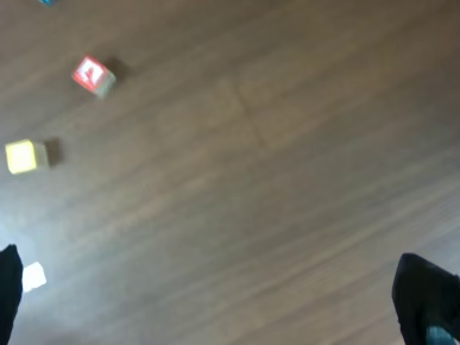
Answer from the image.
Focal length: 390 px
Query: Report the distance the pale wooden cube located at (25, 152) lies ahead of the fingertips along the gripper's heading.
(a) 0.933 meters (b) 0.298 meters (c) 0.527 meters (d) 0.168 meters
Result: b
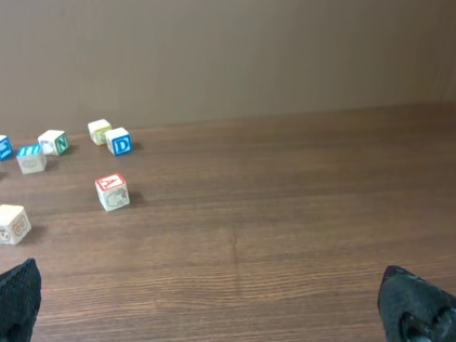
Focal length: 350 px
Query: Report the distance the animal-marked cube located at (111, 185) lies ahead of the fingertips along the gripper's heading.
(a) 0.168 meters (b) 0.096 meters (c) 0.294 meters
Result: c
